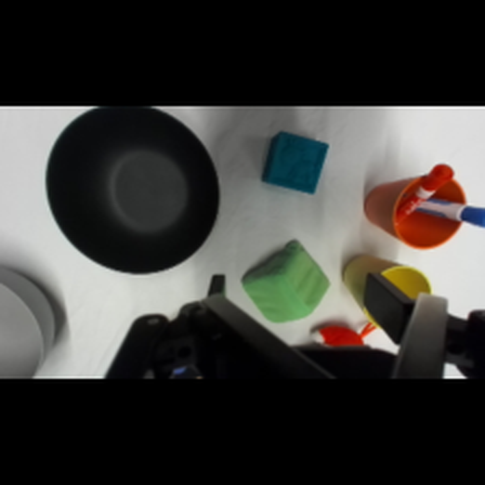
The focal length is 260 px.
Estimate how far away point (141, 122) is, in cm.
27.6
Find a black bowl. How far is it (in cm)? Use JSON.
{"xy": [135, 191], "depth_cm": 33.1}
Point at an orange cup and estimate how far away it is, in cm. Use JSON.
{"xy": [418, 230], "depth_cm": 31.0}
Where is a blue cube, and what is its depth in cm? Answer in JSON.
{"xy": [293, 163], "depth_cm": 28.7}
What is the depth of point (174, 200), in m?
0.337
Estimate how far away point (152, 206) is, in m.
0.336
